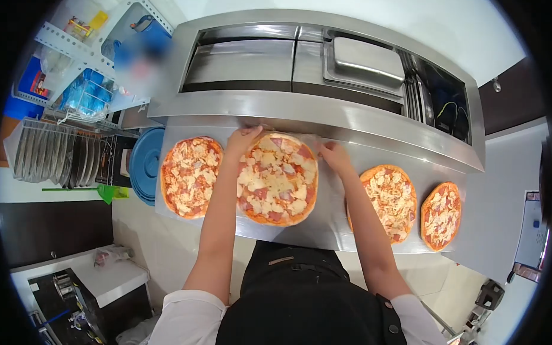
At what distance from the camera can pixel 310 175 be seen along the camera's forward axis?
0.487 meters

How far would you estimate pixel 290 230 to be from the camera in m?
0.506

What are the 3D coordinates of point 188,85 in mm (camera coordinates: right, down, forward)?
(-298, -300, 522)

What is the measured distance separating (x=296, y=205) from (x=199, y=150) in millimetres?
334

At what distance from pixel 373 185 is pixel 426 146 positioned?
8.83 inches

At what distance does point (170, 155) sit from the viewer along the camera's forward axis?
0.532 m

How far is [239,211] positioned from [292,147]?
226mm

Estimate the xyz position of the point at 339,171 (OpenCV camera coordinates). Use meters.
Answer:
(0.134, -0.002, 0.372)

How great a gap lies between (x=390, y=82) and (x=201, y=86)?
1.911ft

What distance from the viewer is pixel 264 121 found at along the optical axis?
47.4 centimetres

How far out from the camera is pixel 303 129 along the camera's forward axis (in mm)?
488

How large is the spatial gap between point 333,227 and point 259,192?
23.8 centimetres

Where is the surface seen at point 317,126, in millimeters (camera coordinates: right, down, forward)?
(111, -125, 479)

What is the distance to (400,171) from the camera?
1.485ft

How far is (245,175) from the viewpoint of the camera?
50.2 cm

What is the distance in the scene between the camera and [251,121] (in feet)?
1.559

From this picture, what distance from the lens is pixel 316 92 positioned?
50.0 centimetres
